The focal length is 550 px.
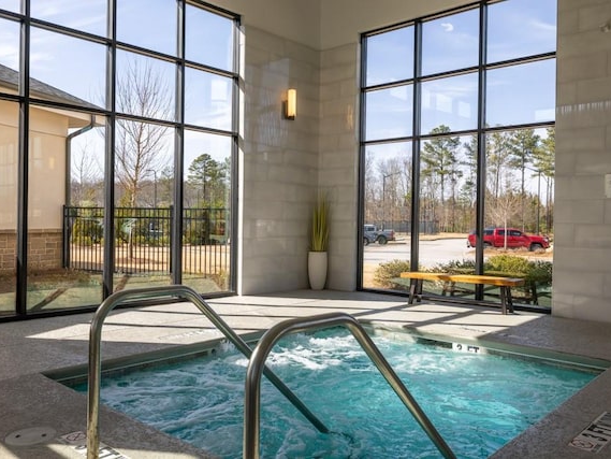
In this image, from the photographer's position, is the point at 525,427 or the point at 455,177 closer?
the point at 525,427

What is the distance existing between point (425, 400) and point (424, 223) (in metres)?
3.91

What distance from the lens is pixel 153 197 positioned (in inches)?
253

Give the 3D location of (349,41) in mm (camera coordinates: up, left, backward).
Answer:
(2706, -633, -7877)

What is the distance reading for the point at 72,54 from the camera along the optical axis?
573 centimetres

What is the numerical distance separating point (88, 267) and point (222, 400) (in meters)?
3.07

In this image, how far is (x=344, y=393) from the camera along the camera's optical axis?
12.2ft

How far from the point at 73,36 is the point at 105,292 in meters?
2.76

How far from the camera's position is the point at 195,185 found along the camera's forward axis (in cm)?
689

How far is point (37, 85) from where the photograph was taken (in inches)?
216

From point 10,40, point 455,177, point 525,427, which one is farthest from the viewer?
point 455,177

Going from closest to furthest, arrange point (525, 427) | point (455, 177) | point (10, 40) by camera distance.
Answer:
point (525, 427), point (10, 40), point (455, 177)

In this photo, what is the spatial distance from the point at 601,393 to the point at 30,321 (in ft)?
15.8

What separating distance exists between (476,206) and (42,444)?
18.3ft

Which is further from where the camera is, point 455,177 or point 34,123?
point 455,177

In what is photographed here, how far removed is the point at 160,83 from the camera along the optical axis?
6.51 m

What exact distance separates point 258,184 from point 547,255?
3.69m

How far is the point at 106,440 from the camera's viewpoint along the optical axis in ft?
7.95

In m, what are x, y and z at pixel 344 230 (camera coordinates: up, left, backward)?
(-0.02, -0.56, -7.92)

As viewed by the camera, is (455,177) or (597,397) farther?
(455,177)

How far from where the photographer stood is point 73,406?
2846 millimetres

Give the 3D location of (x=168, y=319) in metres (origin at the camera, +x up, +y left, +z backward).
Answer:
(-0.91, 1.39, -5.50)

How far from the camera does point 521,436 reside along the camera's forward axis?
2564mm
